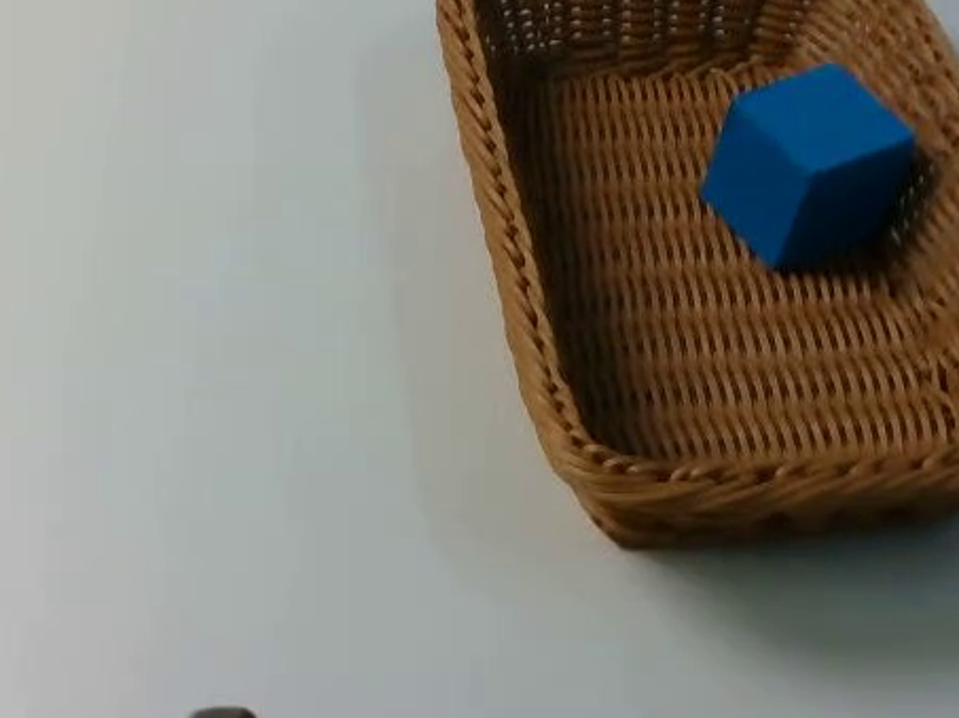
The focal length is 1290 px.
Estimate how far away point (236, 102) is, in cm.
60.3
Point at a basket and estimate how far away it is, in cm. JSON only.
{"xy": [718, 397], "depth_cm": 49.2}
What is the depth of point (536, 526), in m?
0.466
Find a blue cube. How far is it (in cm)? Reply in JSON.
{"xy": [811, 159], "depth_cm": 48.6}
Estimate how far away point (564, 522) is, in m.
0.467
